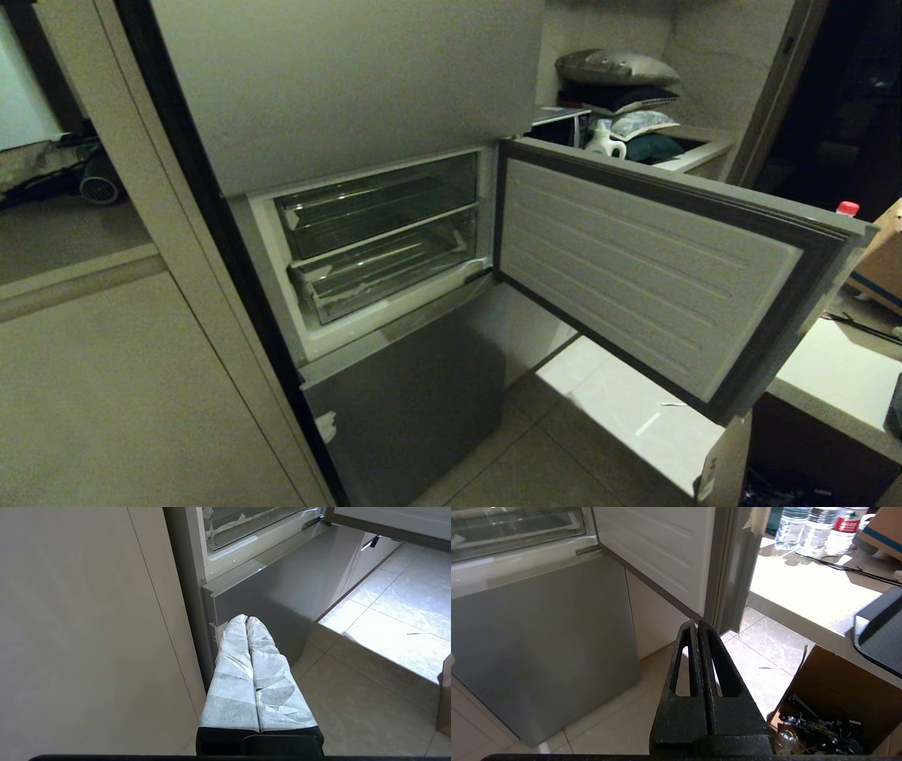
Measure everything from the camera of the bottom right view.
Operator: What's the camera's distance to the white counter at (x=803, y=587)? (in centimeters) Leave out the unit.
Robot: 51.4
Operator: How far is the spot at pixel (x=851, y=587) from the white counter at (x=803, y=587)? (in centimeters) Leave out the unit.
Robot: 11.2
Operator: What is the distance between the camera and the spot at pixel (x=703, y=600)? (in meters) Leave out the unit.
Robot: 0.421
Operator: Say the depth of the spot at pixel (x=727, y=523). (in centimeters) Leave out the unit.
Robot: 30.9
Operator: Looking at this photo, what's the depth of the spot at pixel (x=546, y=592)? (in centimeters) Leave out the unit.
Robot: 70.6
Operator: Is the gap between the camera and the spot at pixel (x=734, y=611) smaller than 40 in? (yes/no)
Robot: yes
